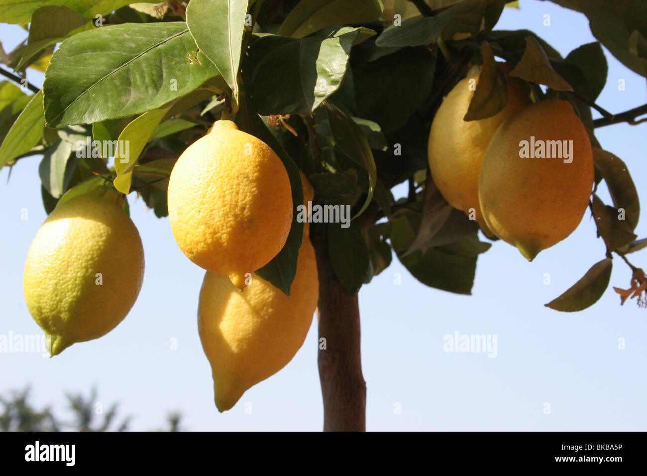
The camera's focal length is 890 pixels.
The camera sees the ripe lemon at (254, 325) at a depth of 40.8 cm.
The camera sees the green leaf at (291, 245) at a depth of 37.8 cm.
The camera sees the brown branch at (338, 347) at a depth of 52.9 cm.
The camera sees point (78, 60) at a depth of 34.4 cm.
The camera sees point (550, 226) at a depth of 39.7 cm.
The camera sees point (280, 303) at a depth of 41.3 cm.
